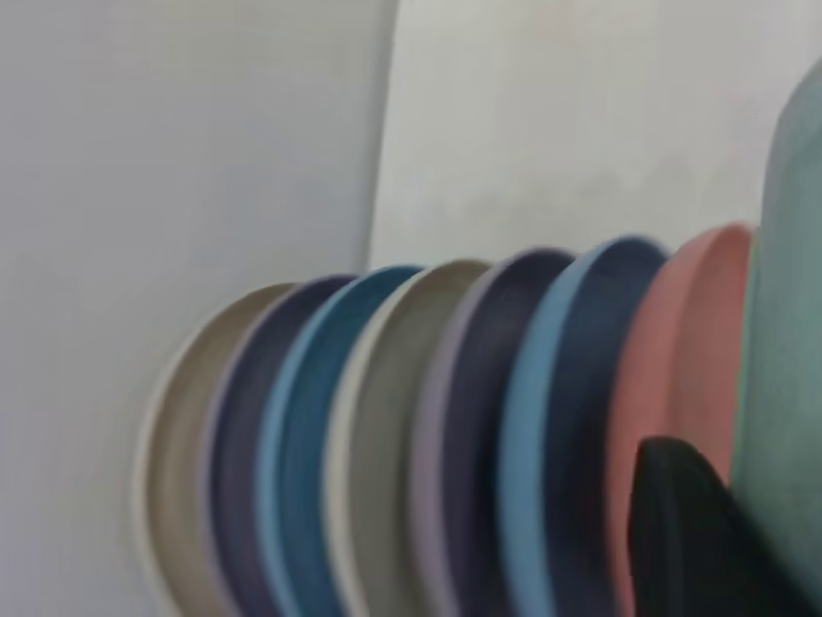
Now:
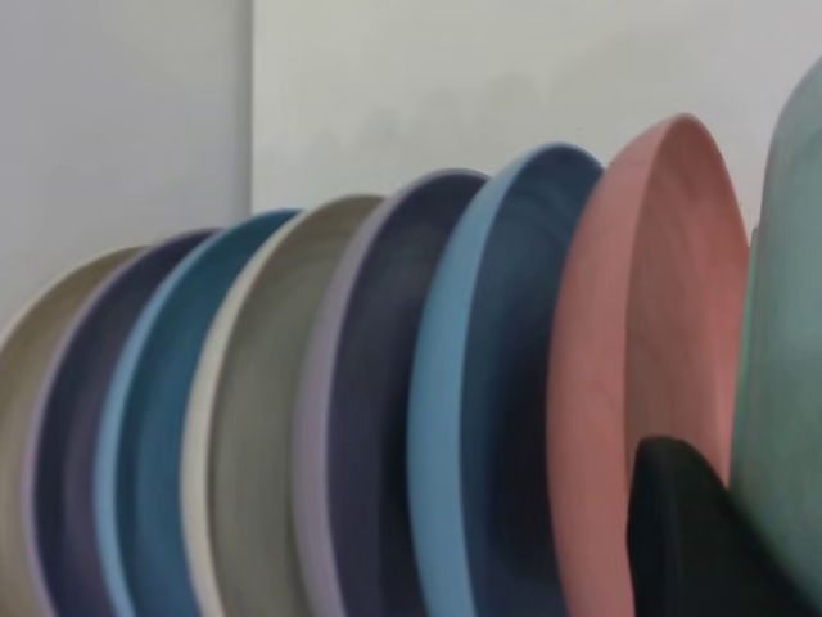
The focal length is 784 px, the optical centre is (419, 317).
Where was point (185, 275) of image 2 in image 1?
[333, 311]
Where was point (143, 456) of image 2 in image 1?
[291, 444]
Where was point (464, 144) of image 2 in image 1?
[557, 224]
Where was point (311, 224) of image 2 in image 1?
[431, 279]
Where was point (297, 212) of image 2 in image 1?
[422, 269]
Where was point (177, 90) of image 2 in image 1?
[321, 160]
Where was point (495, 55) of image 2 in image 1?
[591, 152]
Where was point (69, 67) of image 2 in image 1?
[242, 137]
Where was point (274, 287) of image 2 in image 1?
[400, 326]
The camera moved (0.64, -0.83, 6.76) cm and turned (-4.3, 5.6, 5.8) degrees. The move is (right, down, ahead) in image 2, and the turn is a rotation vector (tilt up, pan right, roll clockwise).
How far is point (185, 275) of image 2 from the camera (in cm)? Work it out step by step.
In image 1: (333, 311)
Lens distortion: small
Without the rotation = (333, 311) rotated by (4.3, -5.6, -5.8) degrees = (251, 264)
Disparity in x = 251 - 185 = 66 px
Pixels from centre = 251 - 419 = -168 px
Depth = (focal length * move right - pixels from centre * move ahead) / disparity = (784 * 0.64 - (-168) * 6.76) / 66 = (501.76 - (-1135.68)) / 66 = 1637.44 / 66 = 24.8 cm
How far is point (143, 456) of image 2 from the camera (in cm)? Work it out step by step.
In image 1: (291, 444)
Lens distortion: small
Without the rotation = (291, 444) rotated by (4.3, -5.6, -5.8) degrees = (223, 402)
Disparity in x = 223 - 143 = 80 px
Pixels from centre = 223 - 419 = -196 px
Depth = (focal length * move right - pixels from centre * move ahead) / disparity = (784 * 0.64 - (-196) * 6.76) / 80 = (501.76 - (-1324.96)) / 80 = 1826.72 / 80 = 22.8 cm
